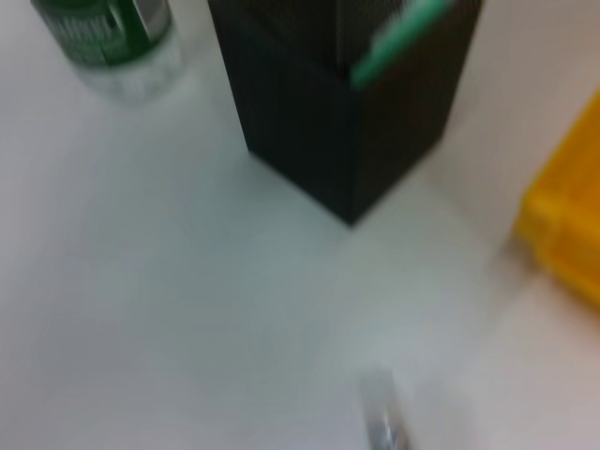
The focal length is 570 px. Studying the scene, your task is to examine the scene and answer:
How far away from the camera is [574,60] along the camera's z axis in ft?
0.986

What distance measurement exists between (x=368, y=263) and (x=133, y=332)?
4.30 inches

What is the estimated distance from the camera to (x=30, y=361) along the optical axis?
0.821 feet

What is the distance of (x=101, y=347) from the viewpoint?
250mm

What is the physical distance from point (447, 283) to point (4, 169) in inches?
9.02

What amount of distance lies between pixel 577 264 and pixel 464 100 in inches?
4.37

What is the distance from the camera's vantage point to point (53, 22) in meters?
0.259

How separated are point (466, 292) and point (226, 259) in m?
0.109

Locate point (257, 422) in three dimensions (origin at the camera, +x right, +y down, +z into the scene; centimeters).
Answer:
(-2.0, 8.0, 23.2)

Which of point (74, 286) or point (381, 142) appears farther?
point (74, 286)

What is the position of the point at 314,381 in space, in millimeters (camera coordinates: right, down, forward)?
(3, 65, 238)

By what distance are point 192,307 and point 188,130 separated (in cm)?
9.7

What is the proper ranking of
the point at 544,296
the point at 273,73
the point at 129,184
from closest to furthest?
the point at 273,73 < the point at 544,296 < the point at 129,184

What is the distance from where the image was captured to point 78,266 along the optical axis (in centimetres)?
26.8

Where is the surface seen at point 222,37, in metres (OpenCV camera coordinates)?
(-0.031, -0.069, 0.210)

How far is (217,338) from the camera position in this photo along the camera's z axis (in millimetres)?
249

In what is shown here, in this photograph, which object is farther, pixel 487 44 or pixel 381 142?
pixel 487 44

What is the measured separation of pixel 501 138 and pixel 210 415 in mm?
189

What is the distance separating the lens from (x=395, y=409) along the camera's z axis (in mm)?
231

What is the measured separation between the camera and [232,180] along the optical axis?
283mm

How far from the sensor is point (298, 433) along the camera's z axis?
22.9 centimetres

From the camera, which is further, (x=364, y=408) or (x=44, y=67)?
(x=44, y=67)

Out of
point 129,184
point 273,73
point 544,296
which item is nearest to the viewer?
point 273,73
